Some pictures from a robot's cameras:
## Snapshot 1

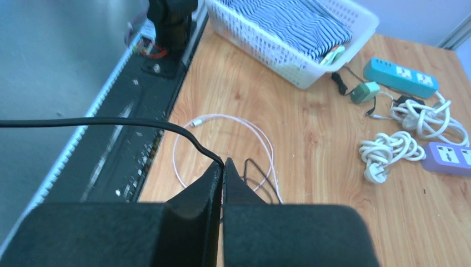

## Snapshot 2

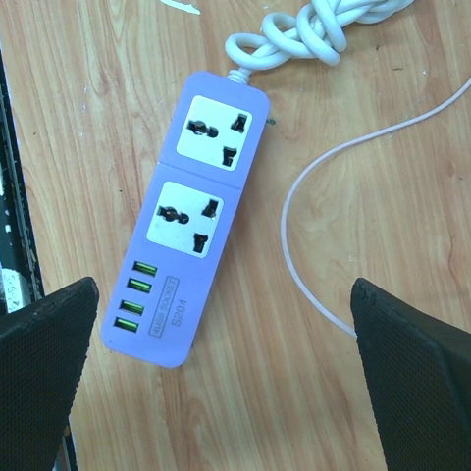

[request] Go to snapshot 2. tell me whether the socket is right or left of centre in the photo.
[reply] left
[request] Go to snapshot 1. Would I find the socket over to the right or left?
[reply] right
